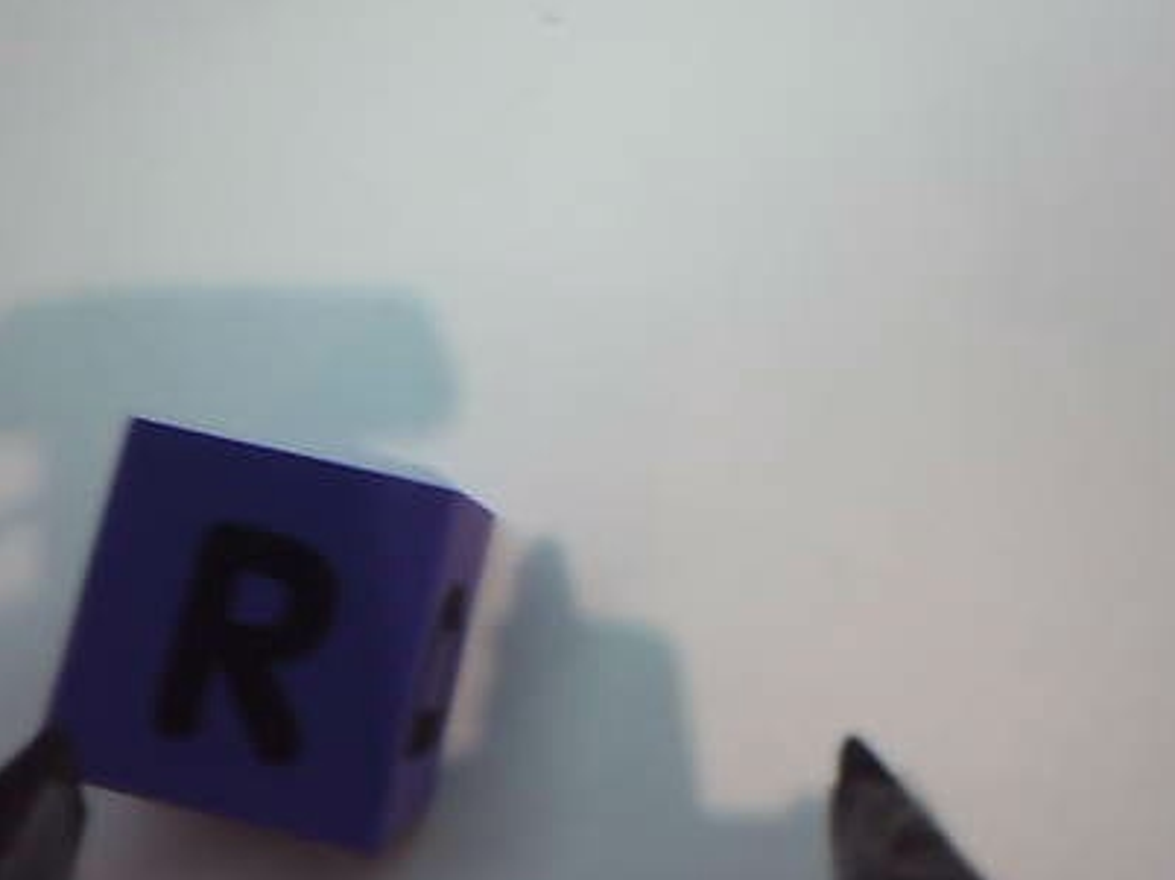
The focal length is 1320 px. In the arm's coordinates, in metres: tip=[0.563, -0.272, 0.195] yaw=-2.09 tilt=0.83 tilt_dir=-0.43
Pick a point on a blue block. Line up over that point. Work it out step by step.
Blue block: at (264, 659)
Where the gripper would land: (593, 736)
Error right in the image ≈ -0.042 m
Error up in the image ≈ 0.009 m
Image right, in the arm's axes = (cos(yaw), sin(yaw)) = (cos(-2.09), sin(-2.09)) = (-0.496, -0.868)
Image up, in the arm's axes = (-sin(yaw), cos(yaw)) = (0.868, -0.496)
Move = error right · image right + error up · image up = -0.042 · (-0.496, -0.868) + 0.009 · (0.868, -0.496) = (0.029, 0.032) m
New position = tip + move = (0.563, -0.272) + (0.029, 0.032) = (0.592, -0.240) m
Length of the move = √(0.029² + 0.032²) = 0.043 m
Lined up before moving (within 0.02 m)? 0.043 ≥ 0.02, so no
